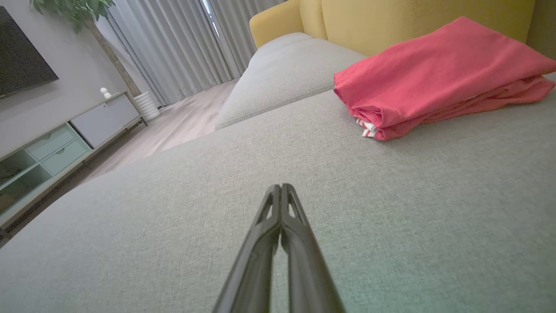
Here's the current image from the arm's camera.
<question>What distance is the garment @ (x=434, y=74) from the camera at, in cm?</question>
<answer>22.3 centimeters</answer>
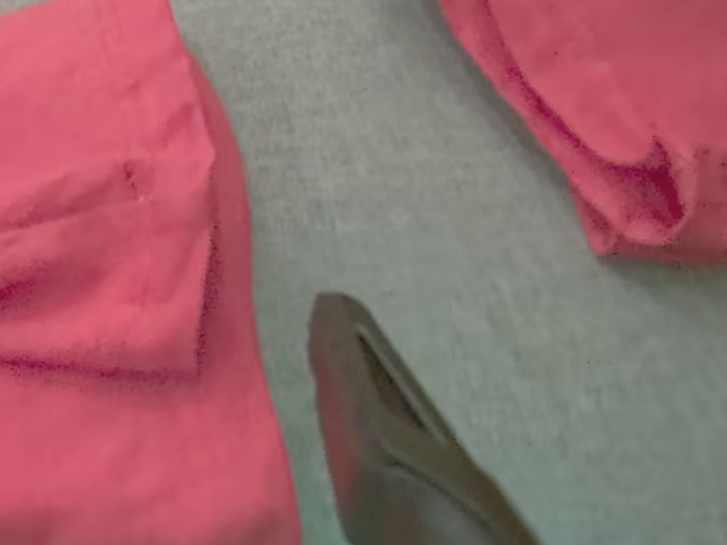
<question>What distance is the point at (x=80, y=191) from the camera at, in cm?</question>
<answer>14.7 centimeters</answer>
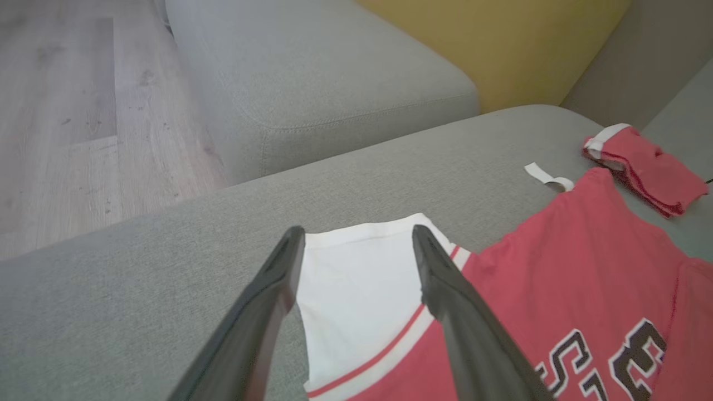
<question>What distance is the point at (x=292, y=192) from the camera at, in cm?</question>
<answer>28.6 centimeters</answer>
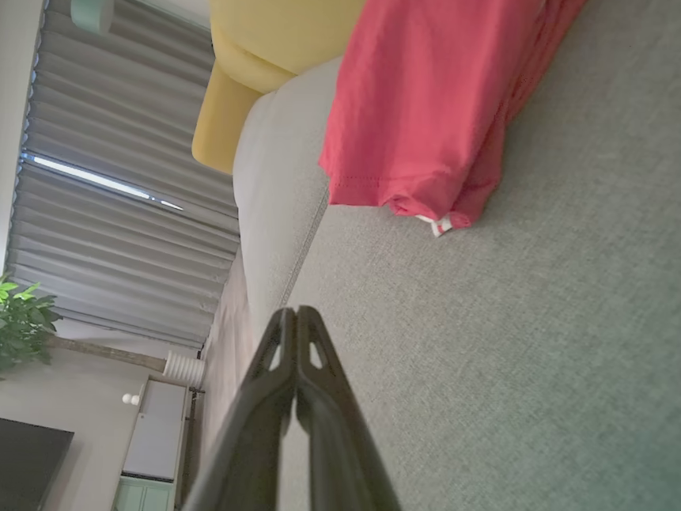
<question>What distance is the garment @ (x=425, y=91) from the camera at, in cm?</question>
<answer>20.4 centimeters</answer>
